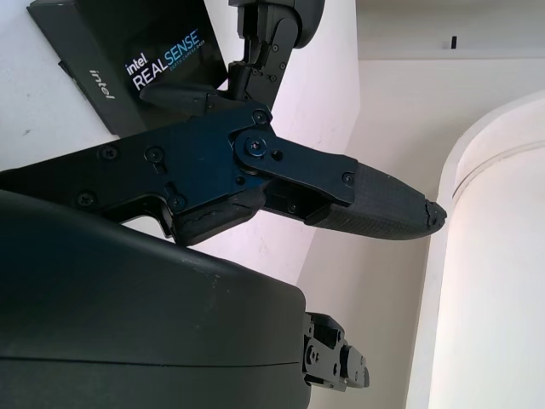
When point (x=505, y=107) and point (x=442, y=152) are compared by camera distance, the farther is point (x=442, y=152).
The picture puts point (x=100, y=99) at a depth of 0.221 meters.
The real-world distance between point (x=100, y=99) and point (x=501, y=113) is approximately 0.987 meters.
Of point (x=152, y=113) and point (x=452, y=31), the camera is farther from point (x=452, y=31).
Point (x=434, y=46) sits 1.370 meters from the camera.
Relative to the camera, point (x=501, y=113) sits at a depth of 0.883 meters.
